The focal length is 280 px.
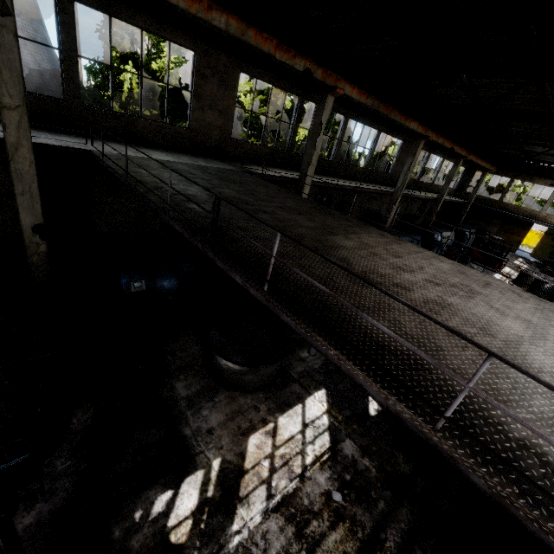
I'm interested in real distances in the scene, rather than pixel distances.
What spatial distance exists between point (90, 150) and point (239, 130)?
7987 cm

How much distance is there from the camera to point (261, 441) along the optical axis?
570 centimetres

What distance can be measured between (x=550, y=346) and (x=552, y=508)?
2580mm

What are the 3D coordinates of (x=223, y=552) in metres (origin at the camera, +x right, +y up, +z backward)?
(-0.79, -4.07, -4.09)

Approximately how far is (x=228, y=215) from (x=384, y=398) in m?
3.99

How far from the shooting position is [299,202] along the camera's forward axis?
7.76 meters

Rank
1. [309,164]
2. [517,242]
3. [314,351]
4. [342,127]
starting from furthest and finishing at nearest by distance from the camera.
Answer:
[517,242]
[342,127]
[309,164]
[314,351]

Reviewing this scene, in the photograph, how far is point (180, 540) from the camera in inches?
161

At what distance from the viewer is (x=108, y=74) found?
13.4 metres

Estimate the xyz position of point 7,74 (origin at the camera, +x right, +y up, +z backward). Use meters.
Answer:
(-5.56, 4.16, -5.71)

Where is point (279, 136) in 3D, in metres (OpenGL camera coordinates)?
(0.18, 11.71, -23.06)

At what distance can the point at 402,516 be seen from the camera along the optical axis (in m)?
5.07

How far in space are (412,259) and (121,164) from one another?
23.0ft

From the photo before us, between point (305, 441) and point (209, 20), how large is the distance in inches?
427

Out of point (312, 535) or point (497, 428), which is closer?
point (497, 428)

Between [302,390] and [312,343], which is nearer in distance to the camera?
[312,343]

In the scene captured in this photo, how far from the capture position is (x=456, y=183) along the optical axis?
3512cm

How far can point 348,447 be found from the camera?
6012 millimetres

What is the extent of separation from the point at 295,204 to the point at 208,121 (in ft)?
23.4

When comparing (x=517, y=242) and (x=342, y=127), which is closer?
(x=342, y=127)

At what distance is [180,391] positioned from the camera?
6.28 m

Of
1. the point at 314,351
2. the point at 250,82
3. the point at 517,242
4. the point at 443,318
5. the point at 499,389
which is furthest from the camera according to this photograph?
the point at 517,242

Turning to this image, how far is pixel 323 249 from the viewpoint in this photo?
181 inches
